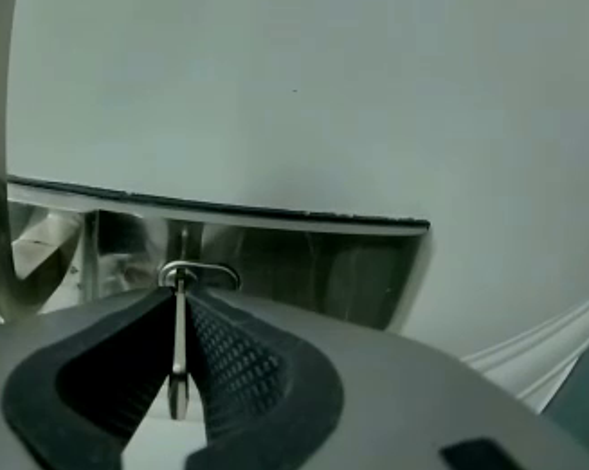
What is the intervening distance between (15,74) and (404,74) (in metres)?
0.187

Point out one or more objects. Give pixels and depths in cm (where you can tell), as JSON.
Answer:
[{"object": "lock plate", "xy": [303, 254], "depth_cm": 13.5}, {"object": "key", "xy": [177, 341]}]

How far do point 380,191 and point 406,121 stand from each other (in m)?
0.036

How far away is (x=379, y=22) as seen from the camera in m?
0.108

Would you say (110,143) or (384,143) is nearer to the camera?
(110,143)

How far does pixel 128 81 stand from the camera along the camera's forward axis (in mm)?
83

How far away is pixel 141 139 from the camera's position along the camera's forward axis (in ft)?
0.312

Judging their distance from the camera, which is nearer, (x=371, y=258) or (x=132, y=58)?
(x=132, y=58)

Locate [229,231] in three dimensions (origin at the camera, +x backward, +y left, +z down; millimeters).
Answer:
(-117, 27, -1)

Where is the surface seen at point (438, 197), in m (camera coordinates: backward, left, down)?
(-0.156, -0.081, -0.017)

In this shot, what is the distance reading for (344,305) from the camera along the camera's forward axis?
159mm

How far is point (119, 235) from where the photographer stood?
0.102 m

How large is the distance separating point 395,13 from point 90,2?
0.142 metres

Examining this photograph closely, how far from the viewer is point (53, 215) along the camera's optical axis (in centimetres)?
8.4

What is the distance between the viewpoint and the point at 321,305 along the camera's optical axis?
154 millimetres

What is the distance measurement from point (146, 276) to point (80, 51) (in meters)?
0.107

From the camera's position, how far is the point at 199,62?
3.54 inches
